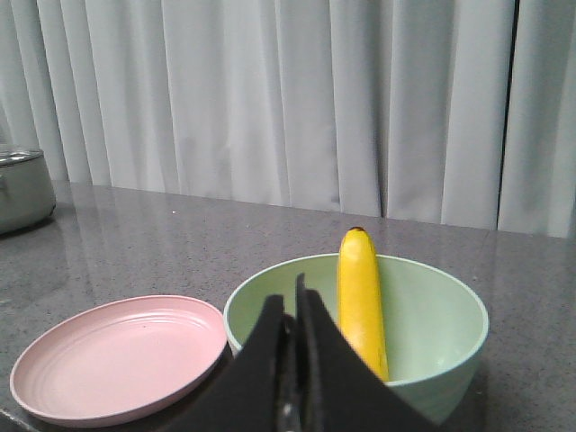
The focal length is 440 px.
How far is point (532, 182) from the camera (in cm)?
71.4
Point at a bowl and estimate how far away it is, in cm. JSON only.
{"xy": [431, 323], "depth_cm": 39.5}
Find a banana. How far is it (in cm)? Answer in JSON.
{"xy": [361, 302], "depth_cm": 38.7}
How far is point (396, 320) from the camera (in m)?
0.42
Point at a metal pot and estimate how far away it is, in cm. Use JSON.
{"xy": [23, 189], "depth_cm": 88.5}
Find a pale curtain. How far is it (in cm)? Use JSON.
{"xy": [271, 99], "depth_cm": 89.5}
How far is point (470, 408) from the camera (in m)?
0.37
